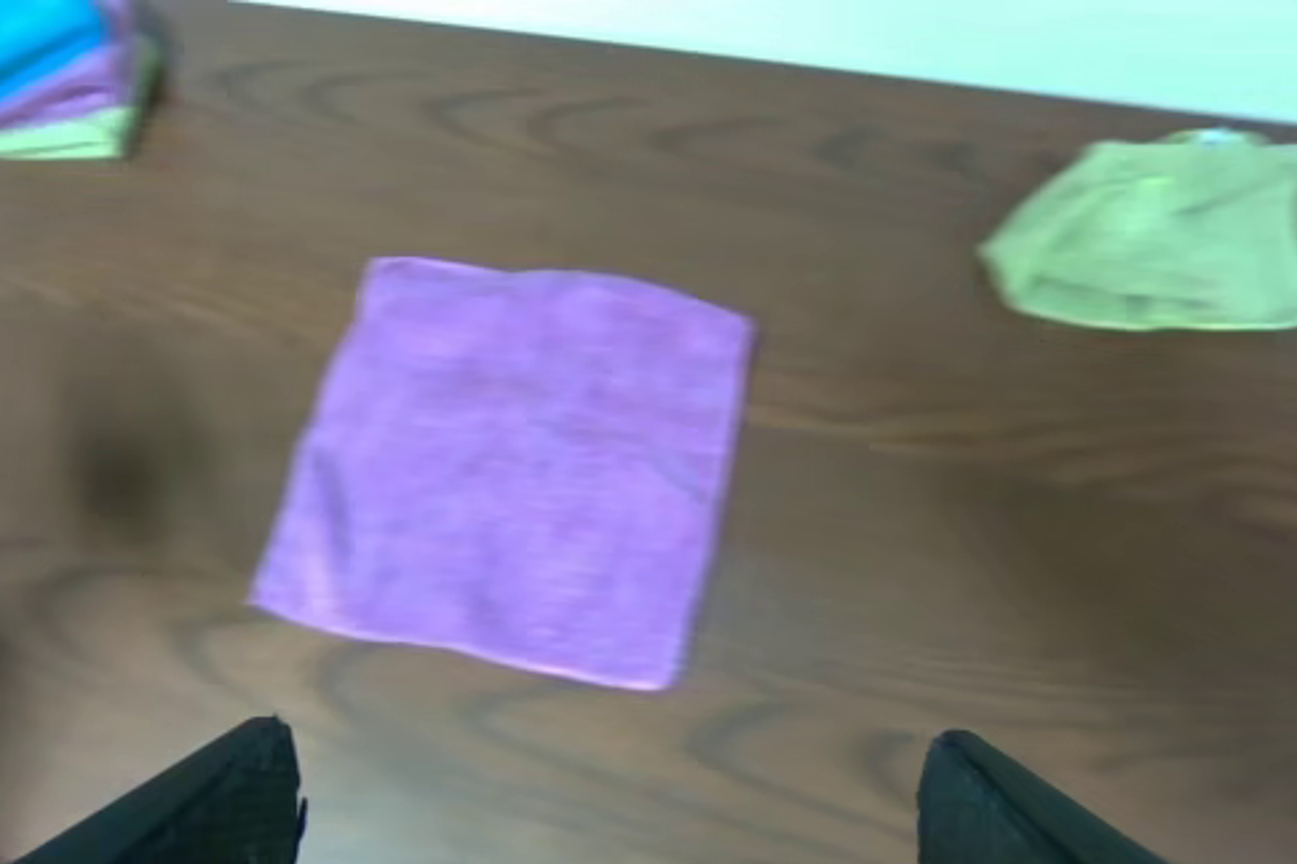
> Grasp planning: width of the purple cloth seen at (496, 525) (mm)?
285
